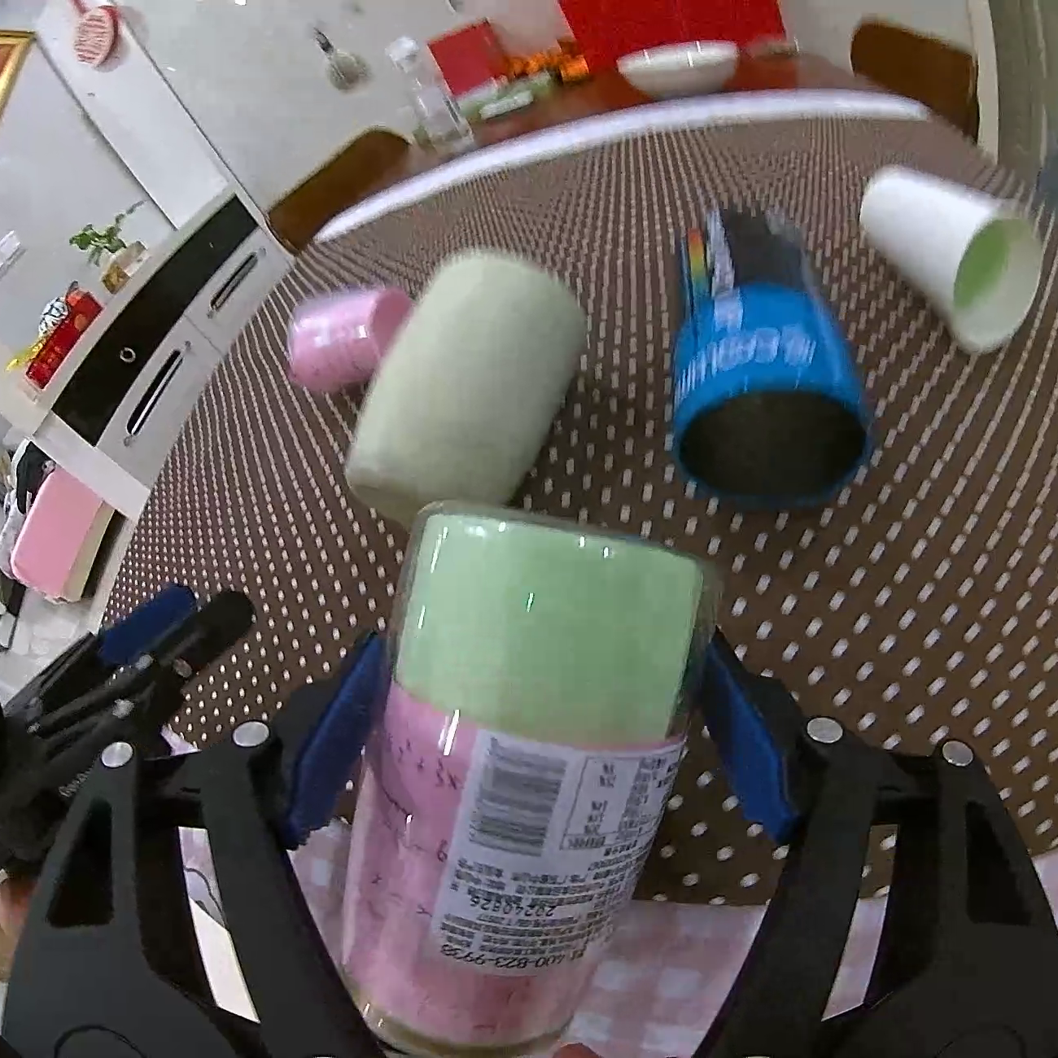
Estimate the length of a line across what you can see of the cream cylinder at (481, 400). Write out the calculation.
Physical span ≈ 7.4 cm
Endpoints: (385, 353), (548, 434)
Apparent span = √((548 - 385)² + (434 - 353)²) = 182 px
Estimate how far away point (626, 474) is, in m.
0.21
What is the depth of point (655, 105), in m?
0.48
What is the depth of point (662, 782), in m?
0.08
